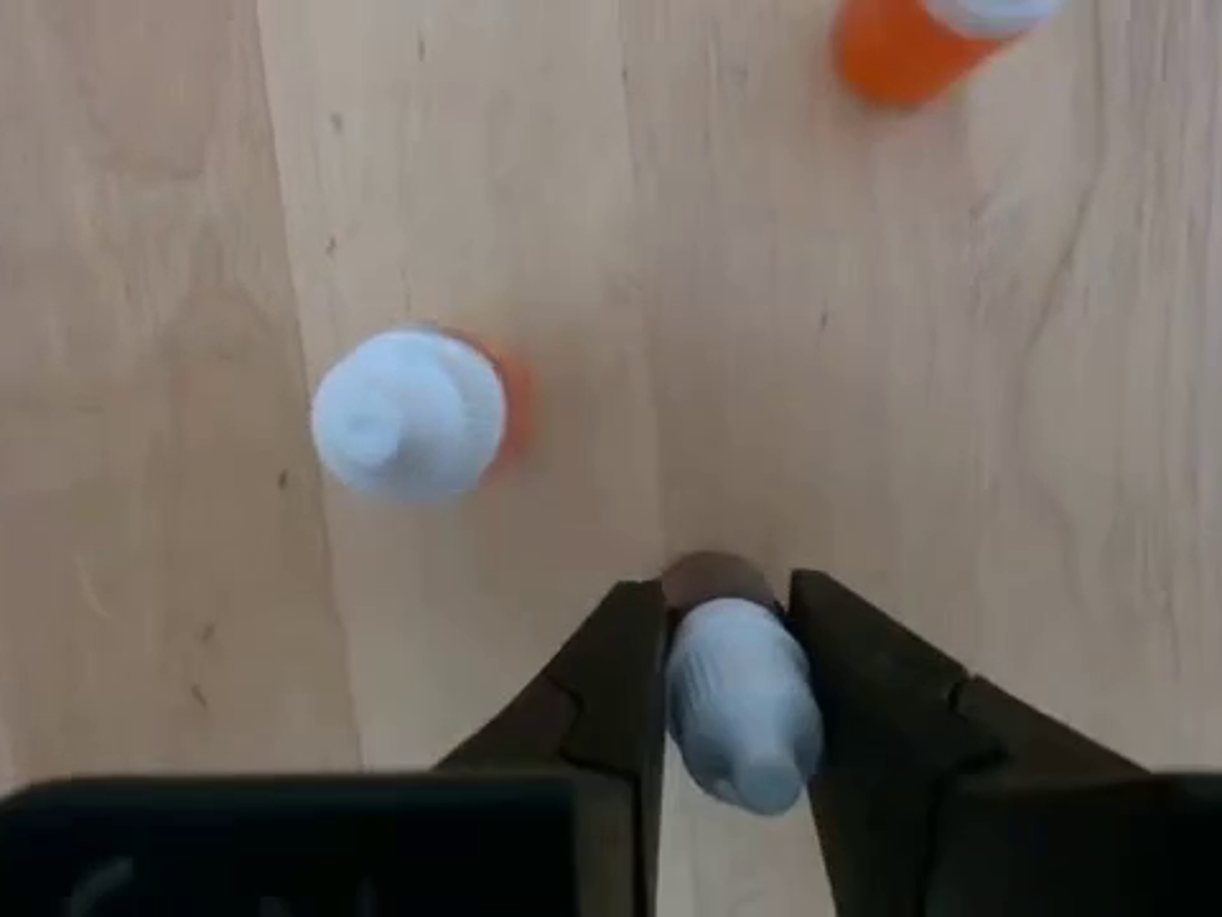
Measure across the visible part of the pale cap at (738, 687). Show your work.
Physical size ≈ 2.3 cm
Edges: (721, 600), (763, 813)
Size in the image = √((763 − 721)² + (813 − 600)²) = 217 px
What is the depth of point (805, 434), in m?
0.111
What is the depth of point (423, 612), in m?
0.110
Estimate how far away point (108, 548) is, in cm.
10.6
